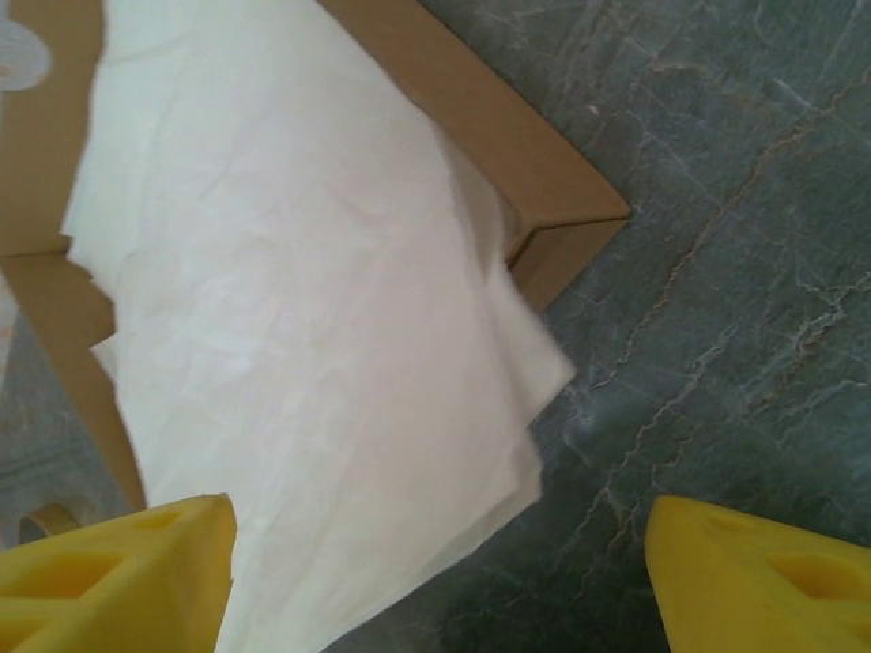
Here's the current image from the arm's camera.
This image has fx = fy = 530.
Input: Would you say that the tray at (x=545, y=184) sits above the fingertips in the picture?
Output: yes
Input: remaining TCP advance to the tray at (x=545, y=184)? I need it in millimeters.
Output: 41 millimeters
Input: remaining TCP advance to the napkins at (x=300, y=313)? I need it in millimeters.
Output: 81 millimeters
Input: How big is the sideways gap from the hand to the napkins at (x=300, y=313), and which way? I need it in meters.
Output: 0.044 meters to the left
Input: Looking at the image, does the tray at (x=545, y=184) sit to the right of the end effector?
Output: yes
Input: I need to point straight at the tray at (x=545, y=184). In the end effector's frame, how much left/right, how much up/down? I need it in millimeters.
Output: 21 millimeters to the right / 50 millimeters up
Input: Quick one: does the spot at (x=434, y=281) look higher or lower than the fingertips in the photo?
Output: higher
